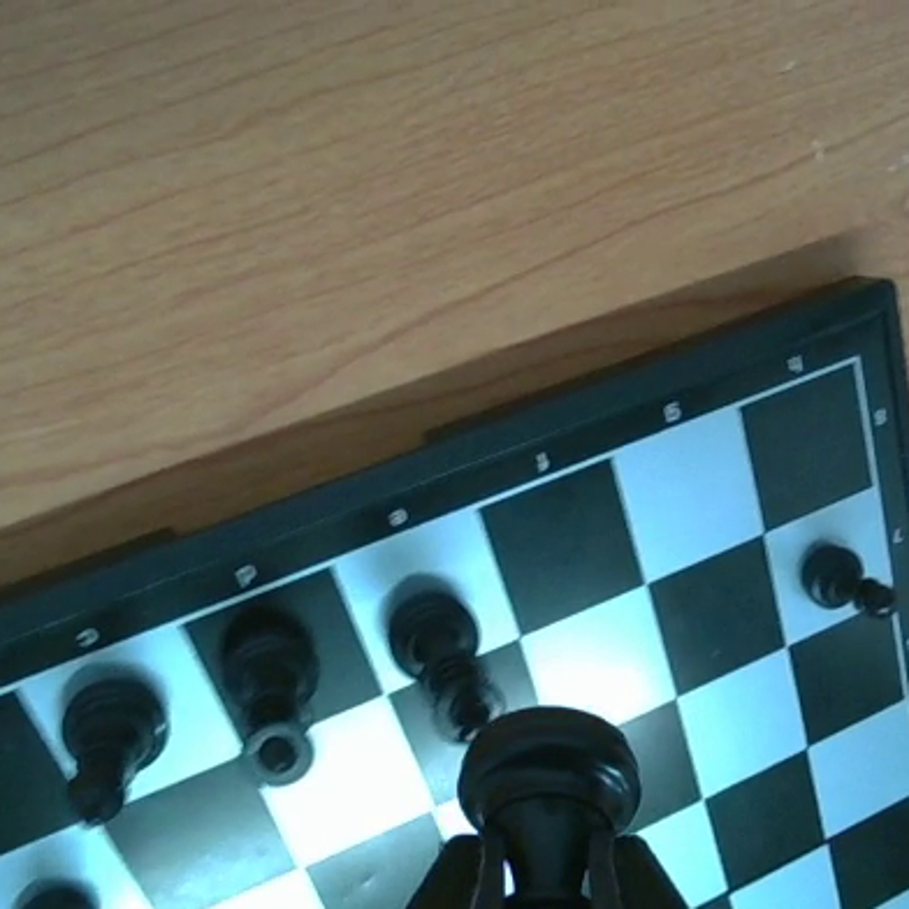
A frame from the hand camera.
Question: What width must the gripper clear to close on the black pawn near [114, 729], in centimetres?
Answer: 1.7cm.

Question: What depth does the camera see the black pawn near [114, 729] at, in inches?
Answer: 6.6in.

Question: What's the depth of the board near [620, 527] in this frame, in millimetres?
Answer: 201mm.

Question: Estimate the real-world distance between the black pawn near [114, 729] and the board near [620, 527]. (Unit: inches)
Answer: 4.3in.

